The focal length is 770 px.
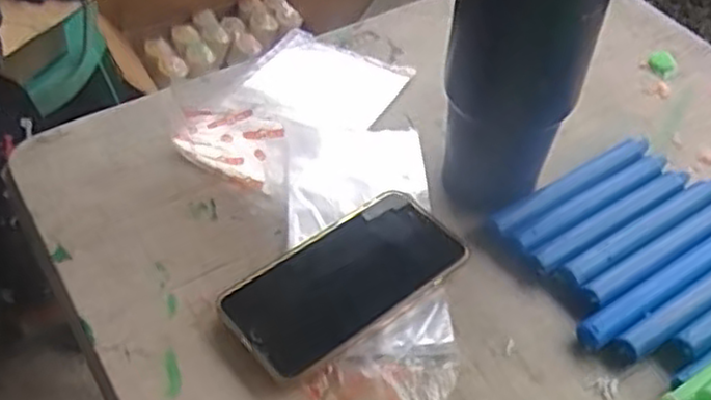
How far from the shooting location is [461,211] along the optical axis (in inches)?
21.79

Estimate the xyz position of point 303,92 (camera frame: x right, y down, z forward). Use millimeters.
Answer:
(-41, -85, 619)

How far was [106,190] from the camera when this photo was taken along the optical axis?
552 millimetres

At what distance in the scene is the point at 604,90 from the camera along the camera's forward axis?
650 millimetres

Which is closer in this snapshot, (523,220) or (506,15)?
(506,15)

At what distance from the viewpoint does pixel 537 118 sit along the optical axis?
491mm

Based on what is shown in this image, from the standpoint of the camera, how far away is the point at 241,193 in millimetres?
557

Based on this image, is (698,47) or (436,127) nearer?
(436,127)

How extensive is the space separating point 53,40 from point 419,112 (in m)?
0.70

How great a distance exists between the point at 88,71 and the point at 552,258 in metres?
0.84

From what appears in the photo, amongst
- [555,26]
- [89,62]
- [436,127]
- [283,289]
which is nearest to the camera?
[555,26]

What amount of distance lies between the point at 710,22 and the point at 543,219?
1645 mm

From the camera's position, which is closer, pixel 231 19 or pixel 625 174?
pixel 625 174

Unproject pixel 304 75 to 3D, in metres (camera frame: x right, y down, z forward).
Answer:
(-0.042, -0.103, 0.642)

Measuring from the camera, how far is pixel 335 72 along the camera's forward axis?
0.65 metres

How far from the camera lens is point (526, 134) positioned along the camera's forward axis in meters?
0.50

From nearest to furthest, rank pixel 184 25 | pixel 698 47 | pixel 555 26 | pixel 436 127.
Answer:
pixel 555 26 → pixel 436 127 → pixel 698 47 → pixel 184 25

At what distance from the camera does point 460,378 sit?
46.6cm

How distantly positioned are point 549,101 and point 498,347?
15.6cm

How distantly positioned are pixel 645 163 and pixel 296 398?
0.32 metres

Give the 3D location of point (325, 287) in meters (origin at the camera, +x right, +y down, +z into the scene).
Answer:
(-0.019, 0.055, 0.487)

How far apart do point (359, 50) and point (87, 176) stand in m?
0.26

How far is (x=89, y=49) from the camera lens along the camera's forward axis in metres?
1.10
